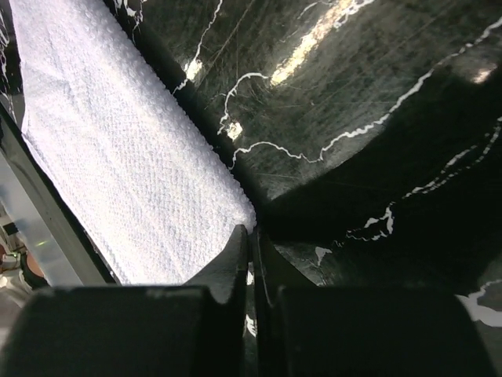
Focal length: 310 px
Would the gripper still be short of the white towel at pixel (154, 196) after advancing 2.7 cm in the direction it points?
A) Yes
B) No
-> A
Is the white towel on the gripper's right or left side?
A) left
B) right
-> A
